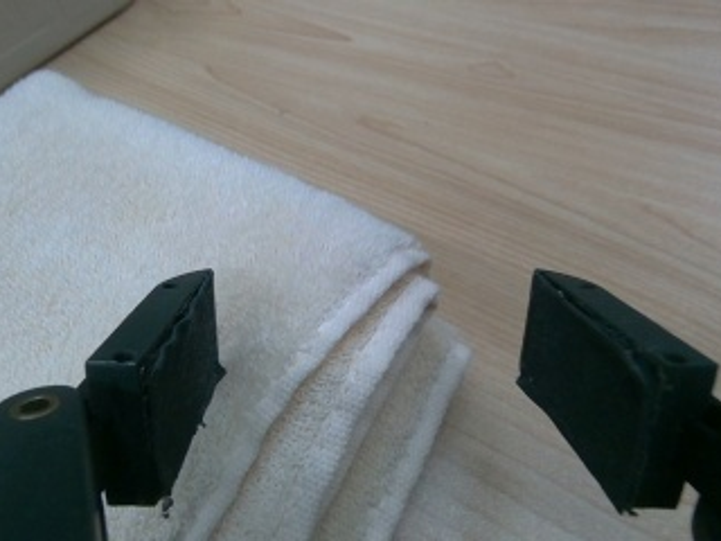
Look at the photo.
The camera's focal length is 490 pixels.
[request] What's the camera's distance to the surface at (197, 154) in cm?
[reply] 12.6 cm
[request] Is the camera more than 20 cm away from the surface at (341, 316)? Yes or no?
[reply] no
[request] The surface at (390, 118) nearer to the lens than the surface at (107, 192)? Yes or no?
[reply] no
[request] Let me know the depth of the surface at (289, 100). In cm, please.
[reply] 22.5 cm
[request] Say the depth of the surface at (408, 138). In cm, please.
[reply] 20.6 cm
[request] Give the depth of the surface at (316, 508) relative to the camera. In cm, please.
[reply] 9.2 cm
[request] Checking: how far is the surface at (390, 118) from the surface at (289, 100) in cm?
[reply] 4.9 cm
